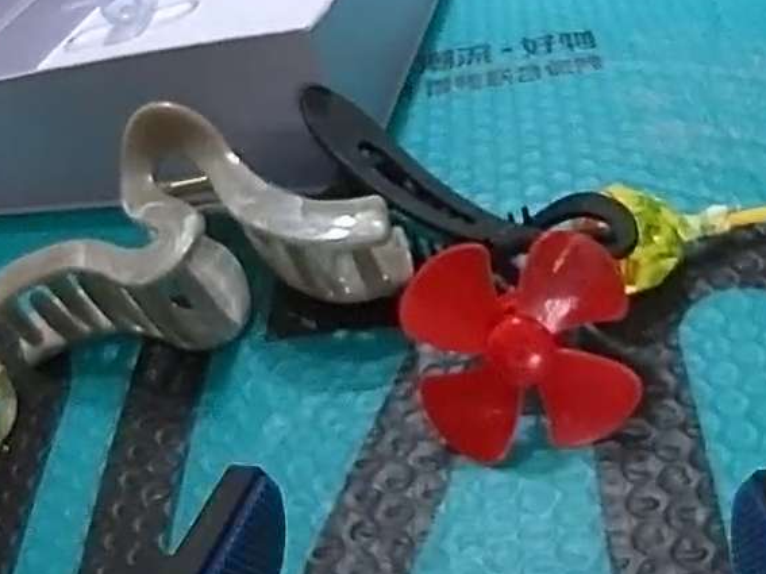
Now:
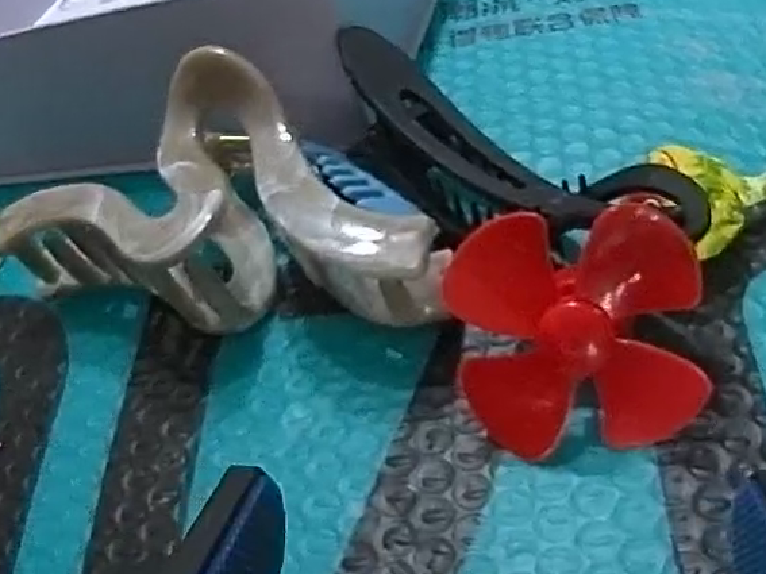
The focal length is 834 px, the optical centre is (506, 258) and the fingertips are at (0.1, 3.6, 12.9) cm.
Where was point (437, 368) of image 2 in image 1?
[402, 383]
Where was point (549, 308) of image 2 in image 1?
[495, 326]
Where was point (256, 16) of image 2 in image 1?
[243, 68]
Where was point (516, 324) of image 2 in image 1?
[468, 342]
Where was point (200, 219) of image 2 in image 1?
[183, 242]
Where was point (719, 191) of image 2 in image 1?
[658, 227]
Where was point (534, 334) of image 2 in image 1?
[483, 350]
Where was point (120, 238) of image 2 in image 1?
[113, 270]
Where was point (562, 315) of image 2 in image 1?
[507, 331]
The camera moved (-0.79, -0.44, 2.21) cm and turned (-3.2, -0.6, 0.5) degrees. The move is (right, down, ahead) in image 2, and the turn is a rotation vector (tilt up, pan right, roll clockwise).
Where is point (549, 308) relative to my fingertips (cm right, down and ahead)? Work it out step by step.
Match in image 1: (495, 326)
Lens distortion: small
Corrected for the turn = (495, 326) rotated by (3.2, 0.6, -0.5) degrees = (504, 279)
Parallax in x = 504 − 549 = -45 px
Pixels from centre = 504 − 506 = -2 px
Depth = (focal length × move right − pixels from centre × move ahead) ÷ parallax = (834 × (-0.79) − (-2) × 2.21) ÷ (-45) = (-658.86 − (-4.42)) ÷ (-45) = -654.44 ÷ (-45) = 14.5 cm
Right of the camera = (x − centre x) × depth ÷ focal length = (549 − 506) × 14.5 ÷ 834 = 0.7 cm
Down from the camera = (y − centre y) × depth ÷ focal length = (308 − 258) × 14.5 ÷ 834 = 0.9 cm
From the fingertips = (right, down, depth) − fingertips = (0.7, 0.9, 14.5) − (0.1, 3.6, 12.9) = (0.6, -2.7, 1.6) cm
If I closed now, would that point be between the fingertips? no
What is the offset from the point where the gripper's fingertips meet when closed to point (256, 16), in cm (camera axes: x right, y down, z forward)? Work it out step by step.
Match in image 1: (243, 68)
Lens distortion: too large to triangulate
Depth ≈ 20.8 cm
Right of the camera ≈ -6.7 cm
Down from the camera ≈ -6.4 cm
From the fingertips = (right, down, depth) − fingertips = (-6.7, -6.4, 20.8) − (0.1, 3.6, 12.9) = (-6.8, -10.0, 7.9) cm
If I closed now, would that point be between the fingertips? no
